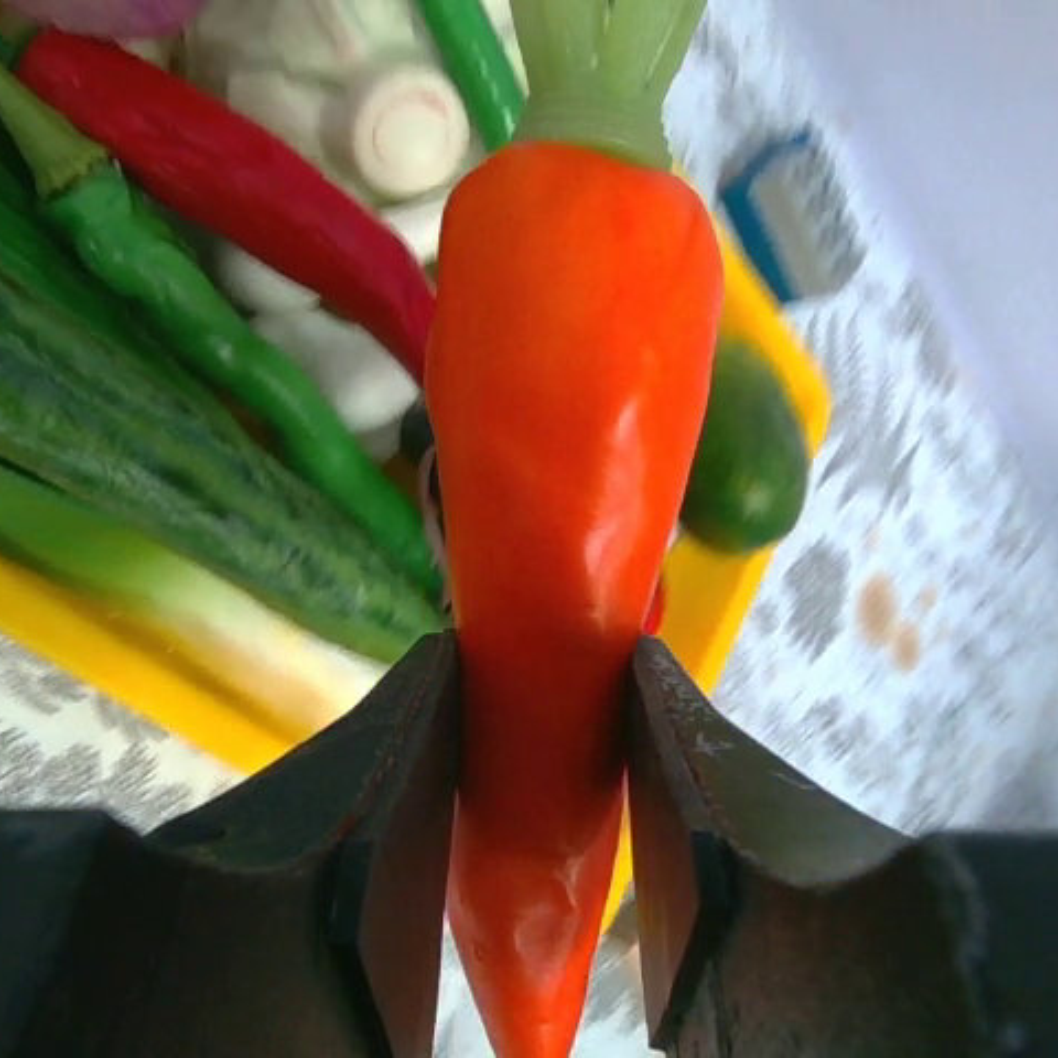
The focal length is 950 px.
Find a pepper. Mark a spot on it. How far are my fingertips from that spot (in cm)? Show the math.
Where the fingertips would meet: pixel (539, 659), depth ≈ 14.9 cm
Pepper: pixel (201, 155), depth ≈ 20.7 cm
Forward = object depth − fingertip depth = 20.7 − 14.9 = 5.8 cm
Right of the fingertips ≈ -7.5 cm
Down from the fingertips ≈ -10.3 cm
Total distance = √(forward² + right² + down²) = √(5.8² + (-7.5)² + (-10.3)²) = 14.0 cm
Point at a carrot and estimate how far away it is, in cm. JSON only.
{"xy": [578, 243], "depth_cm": 11.7}
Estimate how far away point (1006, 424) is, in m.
0.65
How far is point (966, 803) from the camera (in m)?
0.61
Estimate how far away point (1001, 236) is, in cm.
53.6
